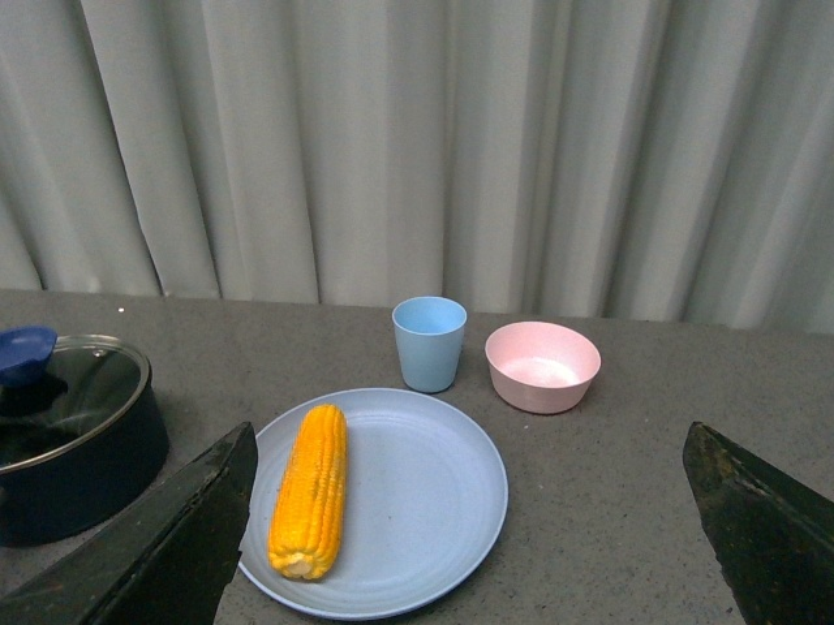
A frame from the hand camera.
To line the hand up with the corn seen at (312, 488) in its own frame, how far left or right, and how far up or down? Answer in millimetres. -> Left by 87 mm, then down by 232 mm
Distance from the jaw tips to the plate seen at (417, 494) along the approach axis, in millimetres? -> Roughly 230 mm
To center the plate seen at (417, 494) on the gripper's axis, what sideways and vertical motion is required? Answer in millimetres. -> Left by 9 mm, then down by 279 mm
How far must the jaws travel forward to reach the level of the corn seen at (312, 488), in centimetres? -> Roughly 19.3 cm
